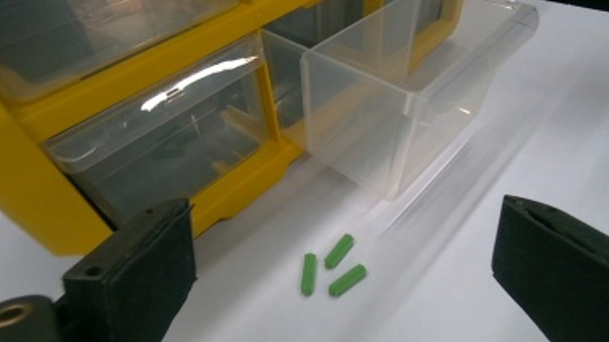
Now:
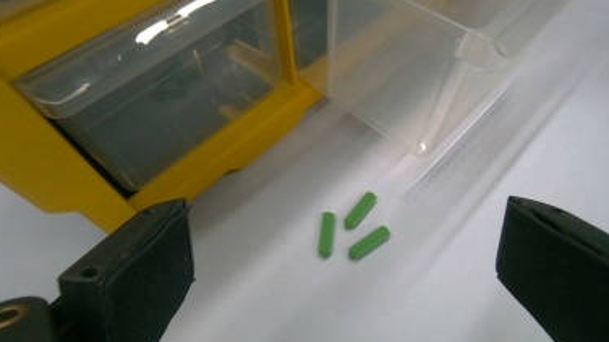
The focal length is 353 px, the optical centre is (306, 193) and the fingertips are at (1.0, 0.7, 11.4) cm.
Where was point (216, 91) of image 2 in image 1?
[210, 149]
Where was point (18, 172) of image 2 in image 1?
[36, 219]
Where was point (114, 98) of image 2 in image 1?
[120, 156]
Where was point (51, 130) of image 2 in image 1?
[66, 184]
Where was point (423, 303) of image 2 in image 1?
[400, 335]
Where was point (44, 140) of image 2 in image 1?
[60, 192]
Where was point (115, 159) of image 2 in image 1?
[119, 210]
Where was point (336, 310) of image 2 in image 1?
out of view
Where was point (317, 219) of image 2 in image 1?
[300, 260]
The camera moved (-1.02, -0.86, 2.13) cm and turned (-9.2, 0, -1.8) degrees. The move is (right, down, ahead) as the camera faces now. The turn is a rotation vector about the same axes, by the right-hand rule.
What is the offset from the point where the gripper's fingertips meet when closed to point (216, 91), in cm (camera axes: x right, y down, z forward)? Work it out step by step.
In image 1: (210, 149)
Lens distortion: small
With the camera's turn undone = (210, 149) rotated by (9.2, 0, 1.8) degrees = (209, 87)
Shift in x = 209 − 216 = -7 px, too small to triangulate
Depth by eye ≈ 19.0 cm
Right of the camera = (x − centre x) × depth / focal length = (216 − 306) × 19.0 / 353 = -4.8 cm
Down from the camera = (y − centre y) × depth / focal length = (91 − 193) × 19.0 / 353 = -5.5 cm
From the fingertips = (right, down, depth) − fingertips = (-4.8, -5.5, 19.0) − (1.0, 0.7, 11.4) = (-5.8, -6.2, 7.6) cm
Between the fingers? no
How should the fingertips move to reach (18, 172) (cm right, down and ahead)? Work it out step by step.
In image 1: (36, 219)
Lens distortion: small
With the camera's turn undone = (36, 219) rotated by (9.2, 0, 1.8) degrees = (35, 154)
Shift in y = 154 − 172 = -18 px
Pixels from centre = 154 − 193 = -39 px
Depth = (focal length × move down − pixels from centre × move ahead) / shift = (353 × (-0.86) − (-39) × 2.13) / (-18) = (-303.58 − (-83.07)) / (-18) = -220.51 / (-18) = 12.3 cm
Right of the camera ≈ -10.2 cm
Down from the camera ≈ -0.7 cm
From the fingertips = (right, down, depth) − fingertips = (-10.2, -0.7, 12.3) − (1.0, 0.7, 11.4) = (-11.2, -1.4, 0.9) cm
Between the fingers? no
